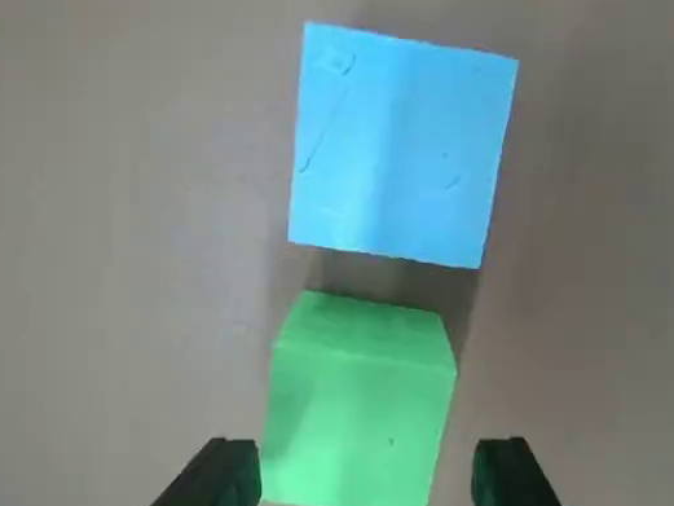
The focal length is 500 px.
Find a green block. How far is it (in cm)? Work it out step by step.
Pixel: (362, 378)
Endpoints: (269, 393), (446, 422)
Size in the image = sqrt((446 - 269)^2 + (422 - 393)^2) = 179 px
Real size: about 5.9 cm
Depth = focal length * real size / size in the image = 500 * 5.9 / 179 = 16.5 cm
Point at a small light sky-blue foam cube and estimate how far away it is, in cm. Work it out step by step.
Pixel: (402, 118)
Endpoints: (379, 254), (412, 41)
Size in the image = sqrt((412 - 379)^2 + (254 - 41)^2) = 216 px
Real size: about 6.0 cm
Depth = focal length * real size / size in the image = 500 * 6.0 / 216 = 13.9 cm
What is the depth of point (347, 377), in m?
0.163
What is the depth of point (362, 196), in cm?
14.6
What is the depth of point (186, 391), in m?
0.222
